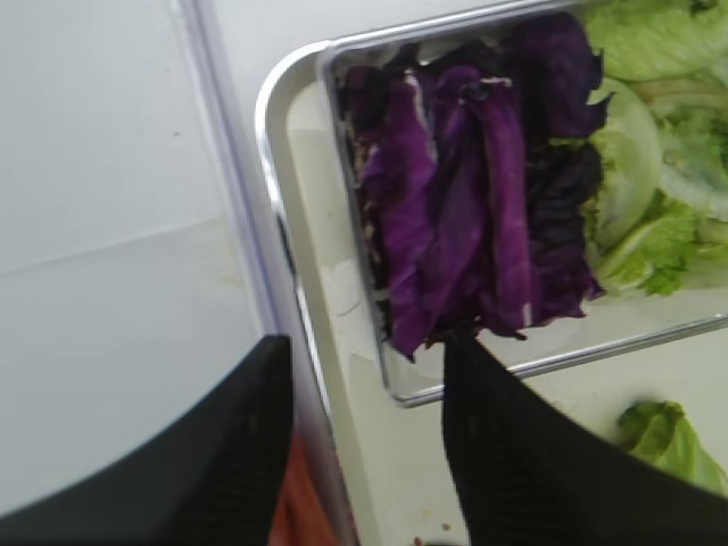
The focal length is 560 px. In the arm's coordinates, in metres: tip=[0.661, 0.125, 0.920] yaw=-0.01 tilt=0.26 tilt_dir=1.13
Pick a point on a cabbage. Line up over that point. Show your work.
Cabbage: pixel (455, 205)
Where the gripper would land: (332, 270)
Error right in the image ~ 0.047 m
Error up in the image ~ 0.029 m
Image right, in the arm's axes = (cos(yaw), sin(yaw)) = (cos(-0.01), sin(-0.01)) = (1.000, -0.010)
Image up, in the arm's axes = (-sin(yaw), cos(yaw)) = (0.010, 1.000)
Move = error right * image right + error up * image up = 0.047 * (1.000, -0.010) + 0.029 * (0.010, 1.000) = (0.047, 0.029) m
Target = tip + move = (0.661, 0.125) + (0.047, 0.029) = (0.708, 0.154) m
Length of the move = sqrt(0.047**2 + 0.029**2) = 0.055 m
Lined up before the move (within 0.02 m)? 0.055 >= 0.02, so no
